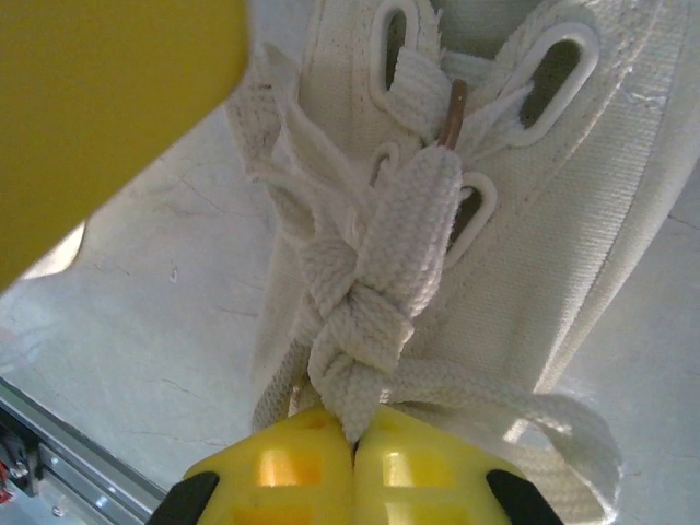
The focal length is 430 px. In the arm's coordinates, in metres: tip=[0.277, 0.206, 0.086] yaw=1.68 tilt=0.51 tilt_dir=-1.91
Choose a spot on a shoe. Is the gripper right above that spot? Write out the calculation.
Shoe: pixel (555, 159)
Spot straight below the gripper: (443, 313)
Offset right in the image: about 0.033 m
Offset up in the image: about 0.056 m
Image right, in the arm's axes = (cos(yaw), sin(yaw)) = (cos(1.68), sin(1.68)) = (-0.109, 0.994)
Image up, in the arm's axes = (-sin(yaw), cos(yaw)) = (-0.994, -0.109)
Move = offset right * image right + offset up * image up = 0.033 * (-0.109, 0.994) + 0.056 * (-0.994, -0.109) = (-0.059, 0.027) m
Target = tip + move = (0.277, 0.206) + (-0.059, 0.027) = (0.218, 0.233) m
Distance to move = sqrt((-0.059)^2 + 0.027^2) = 0.065 m
Lined up (within 0.02 m)? 0.065 >= 0.02, so no
